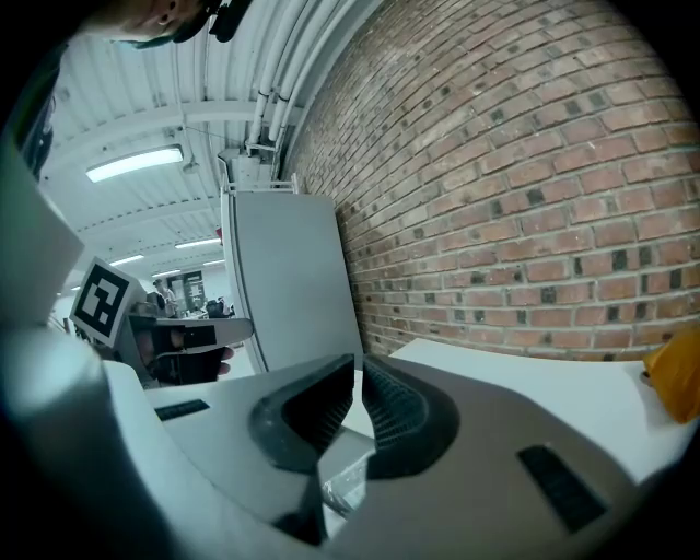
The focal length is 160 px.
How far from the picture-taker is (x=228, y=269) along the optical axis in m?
0.552

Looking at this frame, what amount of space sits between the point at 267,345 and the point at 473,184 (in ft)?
2.923

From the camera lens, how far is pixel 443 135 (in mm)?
378

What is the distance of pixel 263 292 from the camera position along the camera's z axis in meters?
0.615

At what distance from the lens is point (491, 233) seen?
1.163 feet

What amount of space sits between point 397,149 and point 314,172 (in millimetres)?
818

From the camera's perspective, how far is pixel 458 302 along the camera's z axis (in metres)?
0.466

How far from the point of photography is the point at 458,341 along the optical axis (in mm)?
479

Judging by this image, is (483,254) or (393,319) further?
(393,319)

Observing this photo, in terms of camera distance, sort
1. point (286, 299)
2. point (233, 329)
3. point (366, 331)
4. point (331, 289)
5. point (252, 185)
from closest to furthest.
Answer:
point (233, 329) → point (286, 299) → point (331, 289) → point (366, 331) → point (252, 185)

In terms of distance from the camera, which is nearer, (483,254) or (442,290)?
(483,254)

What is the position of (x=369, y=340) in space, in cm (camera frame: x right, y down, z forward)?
(7.5, 37.5, 91.7)

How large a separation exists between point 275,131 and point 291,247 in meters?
1.343

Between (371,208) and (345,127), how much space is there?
1.731ft

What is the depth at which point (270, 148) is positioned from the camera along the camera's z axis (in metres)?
1.341

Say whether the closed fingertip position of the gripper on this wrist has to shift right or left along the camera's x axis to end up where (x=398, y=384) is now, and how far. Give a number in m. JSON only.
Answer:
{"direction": "right", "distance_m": 0.028}

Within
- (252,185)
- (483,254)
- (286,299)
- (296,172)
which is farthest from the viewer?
(296,172)

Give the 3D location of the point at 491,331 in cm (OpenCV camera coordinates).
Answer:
(39.0, 16.3, 38.7)

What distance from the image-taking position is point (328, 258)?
0.800 m

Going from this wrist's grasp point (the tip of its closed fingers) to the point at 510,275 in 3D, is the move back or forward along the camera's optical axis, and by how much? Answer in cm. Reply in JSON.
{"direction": "forward", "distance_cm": 22.5}

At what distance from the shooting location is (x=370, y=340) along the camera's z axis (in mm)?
912

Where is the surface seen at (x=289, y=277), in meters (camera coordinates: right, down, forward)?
(-0.287, 0.007, 0.683)

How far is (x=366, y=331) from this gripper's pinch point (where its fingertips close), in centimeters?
86.3

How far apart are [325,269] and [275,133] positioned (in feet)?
4.790

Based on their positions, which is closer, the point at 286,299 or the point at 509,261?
the point at 509,261

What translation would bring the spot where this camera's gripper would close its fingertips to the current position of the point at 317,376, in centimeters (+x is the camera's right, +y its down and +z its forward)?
(-1.3, -0.1, -3.1)

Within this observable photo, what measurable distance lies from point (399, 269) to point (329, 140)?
3.026ft
